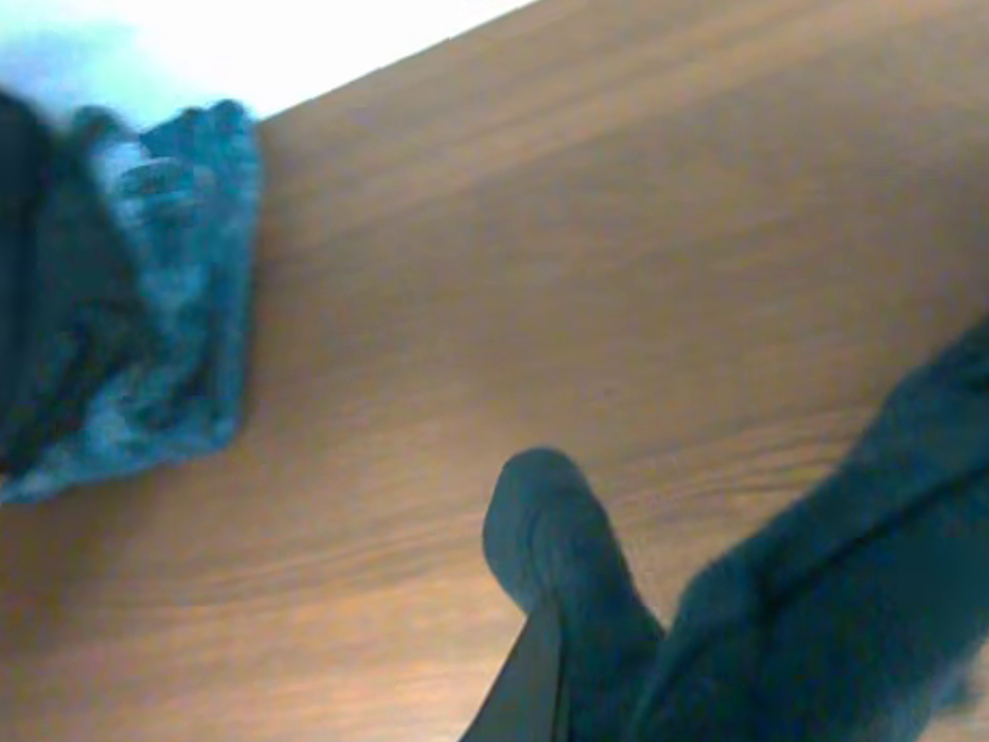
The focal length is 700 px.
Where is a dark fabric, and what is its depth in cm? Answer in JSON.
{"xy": [20, 310], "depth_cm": 44.1}
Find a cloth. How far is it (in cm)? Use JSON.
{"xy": [179, 173], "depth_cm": 52.4}
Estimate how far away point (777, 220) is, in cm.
42.2
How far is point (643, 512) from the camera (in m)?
0.399
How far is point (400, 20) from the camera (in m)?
0.545
